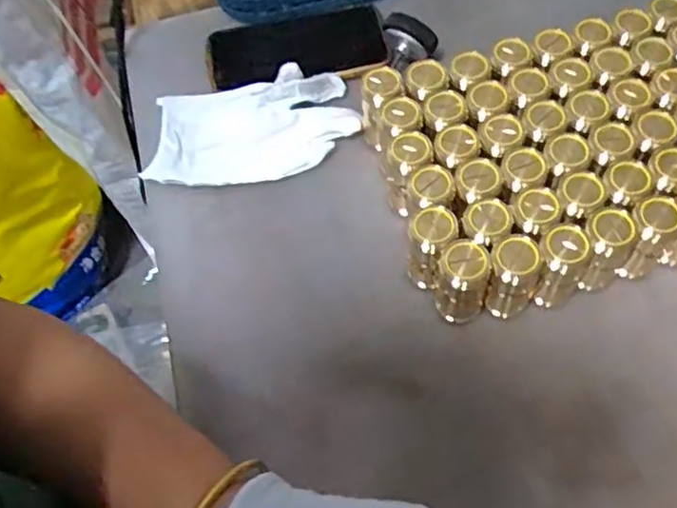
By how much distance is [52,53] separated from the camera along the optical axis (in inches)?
29.24

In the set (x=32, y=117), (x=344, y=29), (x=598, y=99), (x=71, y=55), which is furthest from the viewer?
(x=32, y=117)

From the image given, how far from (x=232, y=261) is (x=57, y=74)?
1.364ft

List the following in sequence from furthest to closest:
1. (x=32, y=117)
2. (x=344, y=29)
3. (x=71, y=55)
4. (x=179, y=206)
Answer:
(x=32, y=117), (x=71, y=55), (x=344, y=29), (x=179, y=206)

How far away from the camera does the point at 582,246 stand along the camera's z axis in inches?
15.35

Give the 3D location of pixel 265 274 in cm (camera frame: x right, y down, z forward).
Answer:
(-5.3, 1.5, 47.7)

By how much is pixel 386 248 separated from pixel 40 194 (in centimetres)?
65.8

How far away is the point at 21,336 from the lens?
338 millimetres

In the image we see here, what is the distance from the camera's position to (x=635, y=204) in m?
0.41

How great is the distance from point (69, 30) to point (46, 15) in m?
0.03

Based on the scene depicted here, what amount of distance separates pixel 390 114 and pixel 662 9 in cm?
22.6

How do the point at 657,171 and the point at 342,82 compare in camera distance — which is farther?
the point at 342,82

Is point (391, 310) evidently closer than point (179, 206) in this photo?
Yes

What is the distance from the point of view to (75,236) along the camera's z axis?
3.345ft

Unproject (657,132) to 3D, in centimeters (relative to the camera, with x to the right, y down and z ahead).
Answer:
(21.6, -8.2, 42.8)

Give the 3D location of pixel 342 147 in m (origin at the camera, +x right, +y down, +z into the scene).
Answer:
(0.004, -0.084, 0.517)

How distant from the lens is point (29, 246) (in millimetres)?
965

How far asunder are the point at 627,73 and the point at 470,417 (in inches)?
10.55

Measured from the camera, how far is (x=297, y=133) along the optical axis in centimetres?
51.5

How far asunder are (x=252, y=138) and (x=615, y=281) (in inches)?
11.55

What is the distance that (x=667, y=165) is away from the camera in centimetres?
41.1

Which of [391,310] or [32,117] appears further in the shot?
[32,117]

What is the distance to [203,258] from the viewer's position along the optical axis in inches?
19.23
